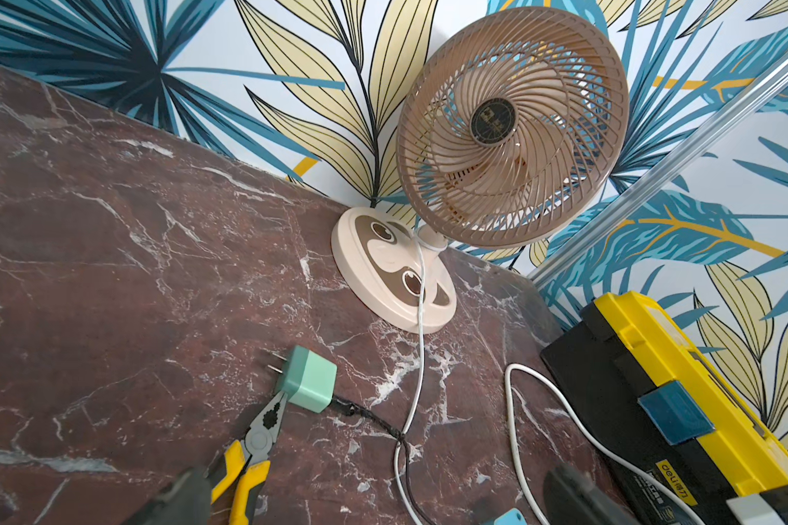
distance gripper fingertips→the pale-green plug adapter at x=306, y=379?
Approx. 216mm.

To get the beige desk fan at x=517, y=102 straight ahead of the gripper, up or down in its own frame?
Up.

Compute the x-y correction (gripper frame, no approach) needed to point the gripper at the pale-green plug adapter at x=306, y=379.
Left by 60mm, down by 118mm.

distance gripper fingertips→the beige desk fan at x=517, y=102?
Approx. 376mm.

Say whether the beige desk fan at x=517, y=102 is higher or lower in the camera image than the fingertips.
Higher.

